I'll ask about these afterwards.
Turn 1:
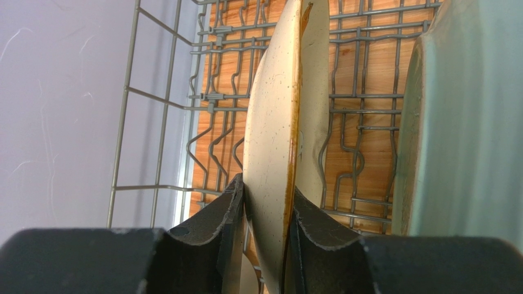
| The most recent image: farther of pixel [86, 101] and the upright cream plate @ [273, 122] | pixel [86, 101] |
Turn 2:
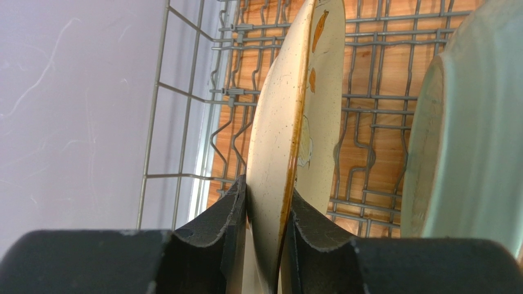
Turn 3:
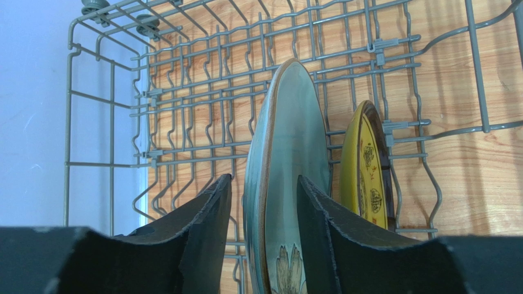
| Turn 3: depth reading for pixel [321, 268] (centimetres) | 8.1 |
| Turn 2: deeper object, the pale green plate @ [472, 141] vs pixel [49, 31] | pixel [49, 31] |
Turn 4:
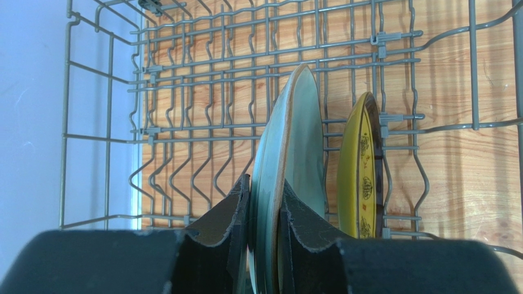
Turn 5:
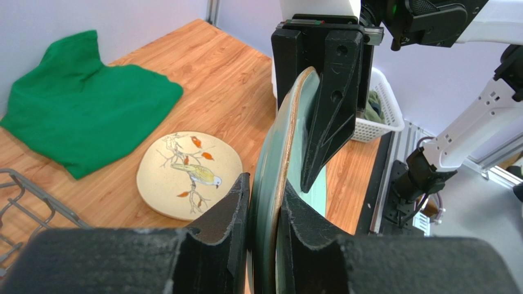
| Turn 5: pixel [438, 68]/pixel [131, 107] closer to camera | pixel [131, 107] |
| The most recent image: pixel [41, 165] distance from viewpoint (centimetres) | 46.3 |
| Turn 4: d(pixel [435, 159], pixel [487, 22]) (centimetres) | 14.2 |
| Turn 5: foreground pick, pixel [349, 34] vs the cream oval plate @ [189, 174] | pixel [349, 34] |
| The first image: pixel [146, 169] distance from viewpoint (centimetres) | 32.0 |
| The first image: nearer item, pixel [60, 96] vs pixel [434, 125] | pixel [434, 125] |
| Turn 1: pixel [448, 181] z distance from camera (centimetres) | 9.0 |
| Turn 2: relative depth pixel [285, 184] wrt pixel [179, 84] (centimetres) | -24.2 |
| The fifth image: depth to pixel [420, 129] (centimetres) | 85.7 |
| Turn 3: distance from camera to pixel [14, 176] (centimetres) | 27.9 |
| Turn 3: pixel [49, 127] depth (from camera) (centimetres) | 31.1 |
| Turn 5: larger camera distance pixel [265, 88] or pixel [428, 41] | pixel [265, 88] |
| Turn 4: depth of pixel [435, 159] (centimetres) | 26.4 |
